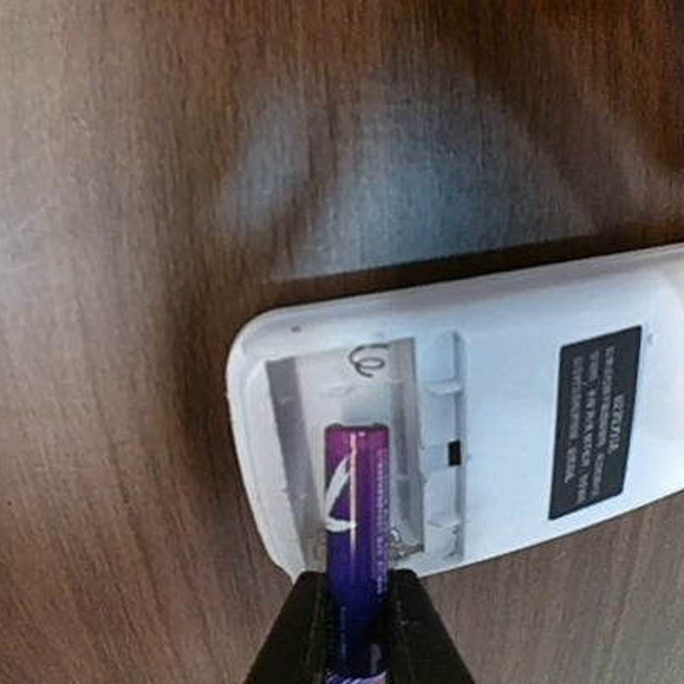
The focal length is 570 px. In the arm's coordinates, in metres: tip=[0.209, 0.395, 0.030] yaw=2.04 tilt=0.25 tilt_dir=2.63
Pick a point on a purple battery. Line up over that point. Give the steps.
Purple battery: pixel (356, 450)
Where the gripper would land: (356, 596)
Offset right in the picture ≈ 0.001 m
Offset up in the picture ≈ 0.032 m
Picture right, in the arm's axes = (cos(yaw), sin(yaw)) = (cos(2.04), sin(2.04)) = (-0.452, 0.892)
Picture up, in the arm's axes = (-sin(yaw), cos(yaw)) = (-0.892, -0.452)
Move = offset right · picture right + offset up · picture up = 0.001 · (-0.452, 0.892) + 0.032 · (-0.892, -0.452) = (-0.029, -0.014) m
Target = tip + move = (0.209, 0.395) + (-0.029, -0.014) = (0.180, 0.381) m
Length of the move = √((-0.029)² + (-0.014)²) = 0.032 m
Already lined up (within 0.02 m)? 0.032 ≥ 0.02, so no
